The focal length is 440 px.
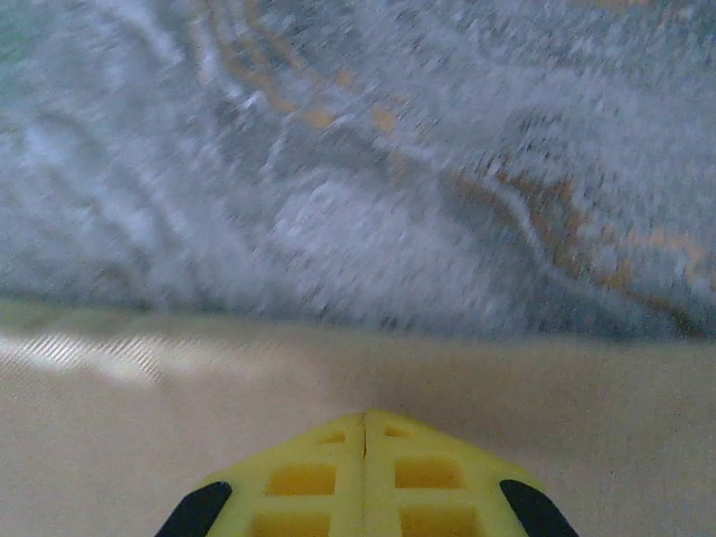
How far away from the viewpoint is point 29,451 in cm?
16.4

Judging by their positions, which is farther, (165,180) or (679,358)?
(165,180)

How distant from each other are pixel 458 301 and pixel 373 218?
2.7cm

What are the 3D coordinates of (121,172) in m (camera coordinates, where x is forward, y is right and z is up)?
(0.121, -0.067, 0.027)

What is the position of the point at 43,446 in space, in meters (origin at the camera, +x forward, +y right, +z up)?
(0.161, -0.118, -0.066)

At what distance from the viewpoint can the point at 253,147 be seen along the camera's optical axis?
107mm

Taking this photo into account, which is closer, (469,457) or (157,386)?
(469,457)

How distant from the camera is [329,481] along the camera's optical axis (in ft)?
0.236

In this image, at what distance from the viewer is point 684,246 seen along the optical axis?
3.26 inches

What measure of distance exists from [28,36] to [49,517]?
0.173 metres

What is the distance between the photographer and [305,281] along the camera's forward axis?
11.0 centimetres

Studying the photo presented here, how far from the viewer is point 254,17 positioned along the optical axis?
99 mm

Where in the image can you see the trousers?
(168, 448)

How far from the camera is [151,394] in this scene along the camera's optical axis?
5.25 inches

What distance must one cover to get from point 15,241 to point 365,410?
12.6 cm

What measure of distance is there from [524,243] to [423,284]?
24mm

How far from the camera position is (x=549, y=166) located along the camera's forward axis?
3.43 inches

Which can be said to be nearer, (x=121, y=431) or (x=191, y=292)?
(x=191, y=292)
